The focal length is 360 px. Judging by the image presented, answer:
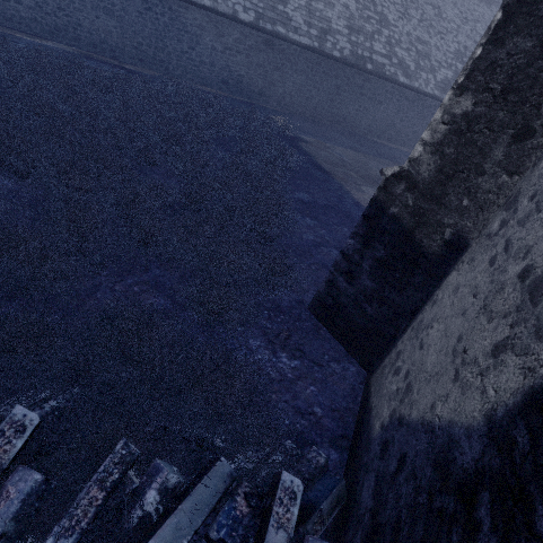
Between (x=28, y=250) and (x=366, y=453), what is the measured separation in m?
4.28

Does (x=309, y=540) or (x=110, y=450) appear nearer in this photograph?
(x=309, y=540)

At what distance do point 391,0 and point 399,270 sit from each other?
22.8 m

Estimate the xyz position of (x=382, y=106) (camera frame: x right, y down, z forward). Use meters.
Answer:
(5.93, -8.87, 21.26)

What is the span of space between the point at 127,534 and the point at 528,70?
190 inches

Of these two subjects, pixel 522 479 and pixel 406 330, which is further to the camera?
pixel 406 330

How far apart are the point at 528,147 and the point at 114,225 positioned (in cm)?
497

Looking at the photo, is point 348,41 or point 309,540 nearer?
point 309,540

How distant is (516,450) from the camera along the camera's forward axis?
1562 millimetres

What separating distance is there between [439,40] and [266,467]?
26545 mm

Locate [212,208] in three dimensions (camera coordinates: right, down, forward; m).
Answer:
(-1.12, -1.14, 6.79)

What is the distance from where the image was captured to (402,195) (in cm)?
433

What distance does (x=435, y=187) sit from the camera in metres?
4.05

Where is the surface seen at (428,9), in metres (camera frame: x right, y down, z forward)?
(8.82, -14.79, 22.96)

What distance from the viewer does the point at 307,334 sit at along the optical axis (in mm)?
5063

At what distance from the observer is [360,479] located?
297 centimetres

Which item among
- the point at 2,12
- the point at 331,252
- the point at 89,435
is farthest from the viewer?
the point at 2,12

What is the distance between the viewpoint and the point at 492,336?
2.31 m

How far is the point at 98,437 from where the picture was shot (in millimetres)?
2412

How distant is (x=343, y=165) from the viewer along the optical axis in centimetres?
1415

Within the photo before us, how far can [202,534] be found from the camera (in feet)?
8.43

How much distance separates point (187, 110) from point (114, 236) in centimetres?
769

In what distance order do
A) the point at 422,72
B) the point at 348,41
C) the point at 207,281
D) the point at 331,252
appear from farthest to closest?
the point at 422,72
the point at 348,41
the point at 331,252
the point at 207,281
